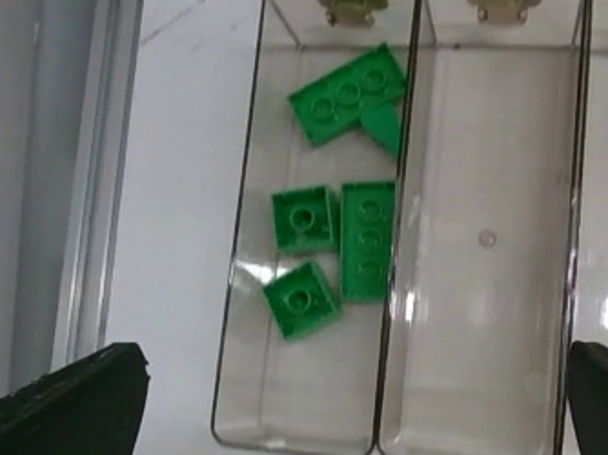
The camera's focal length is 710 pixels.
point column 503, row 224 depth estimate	36.9 cm
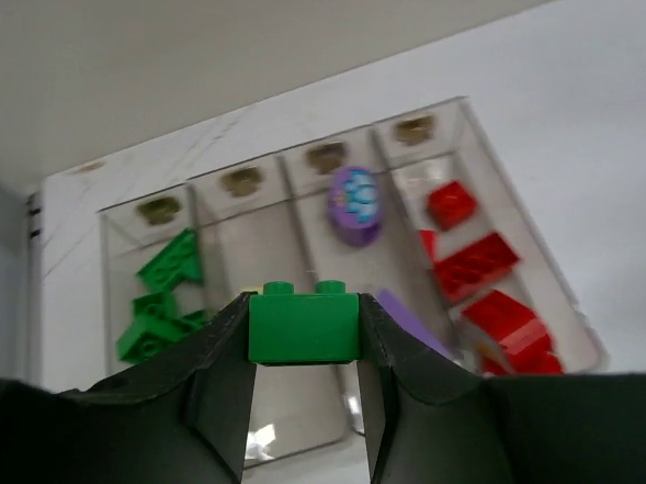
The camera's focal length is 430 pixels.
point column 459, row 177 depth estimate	39.2 cm
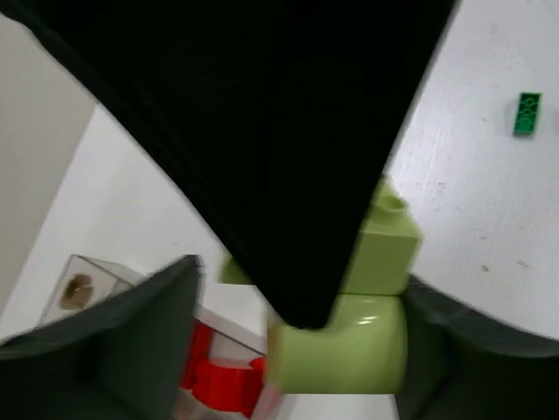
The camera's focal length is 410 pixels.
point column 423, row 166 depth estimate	35.6 cm
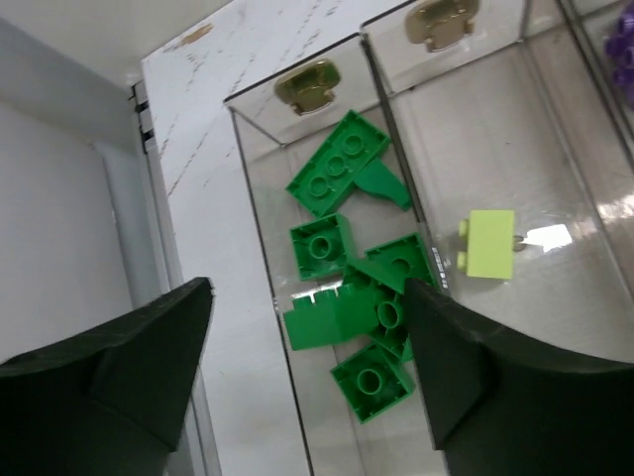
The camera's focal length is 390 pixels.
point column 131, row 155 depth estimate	43.6 cm
